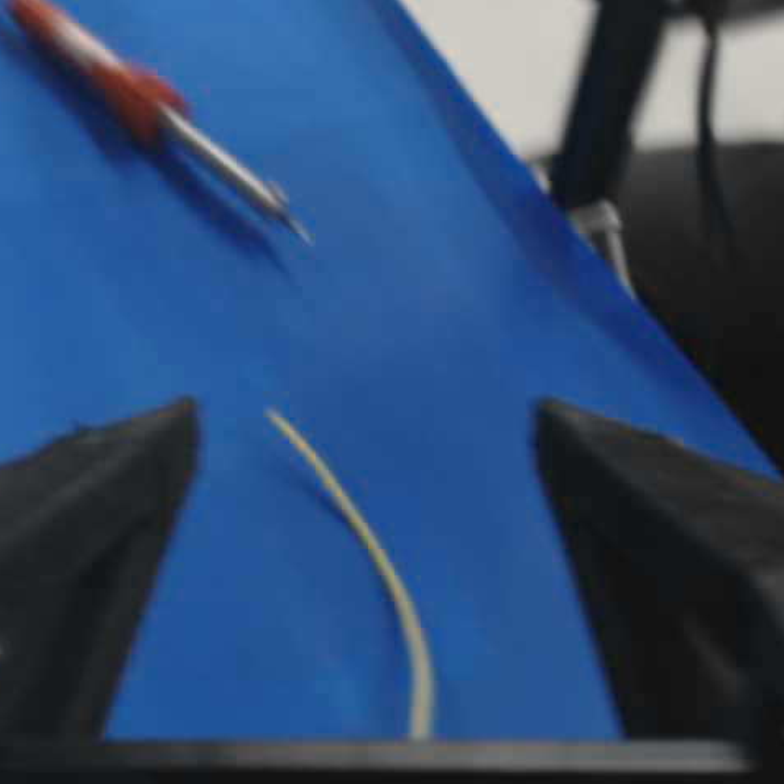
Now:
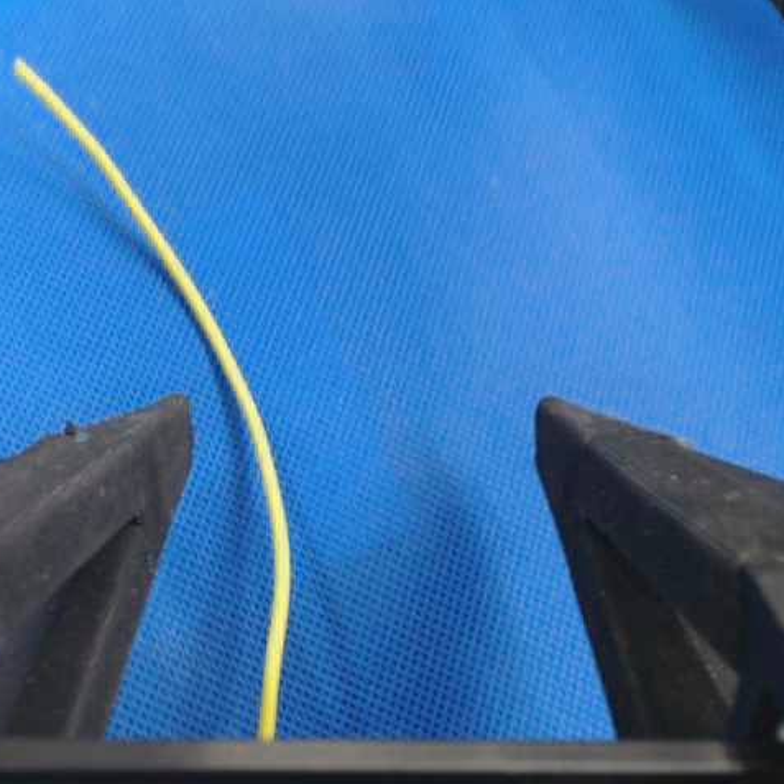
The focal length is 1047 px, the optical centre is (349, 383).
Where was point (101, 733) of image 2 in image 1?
on the gripper
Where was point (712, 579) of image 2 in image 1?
on the gripper
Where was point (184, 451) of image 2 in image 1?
on the gripper
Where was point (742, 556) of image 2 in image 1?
on the gripper
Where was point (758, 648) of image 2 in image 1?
on the gripper
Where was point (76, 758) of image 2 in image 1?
on the gripper
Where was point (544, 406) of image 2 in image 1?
on the gripper
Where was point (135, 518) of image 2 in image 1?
on the gripper
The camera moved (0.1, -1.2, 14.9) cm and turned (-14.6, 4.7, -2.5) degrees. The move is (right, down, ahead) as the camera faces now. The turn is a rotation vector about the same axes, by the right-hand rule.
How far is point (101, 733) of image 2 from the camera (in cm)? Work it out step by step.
In image 1: it moves with the camera, so can't triangulate
Depth by eye ≈ 12.9 cm
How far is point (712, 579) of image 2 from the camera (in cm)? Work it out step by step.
In image 1: it moves with the camera, so can't triangulate
Depth by eye ≈ 9.6 cm
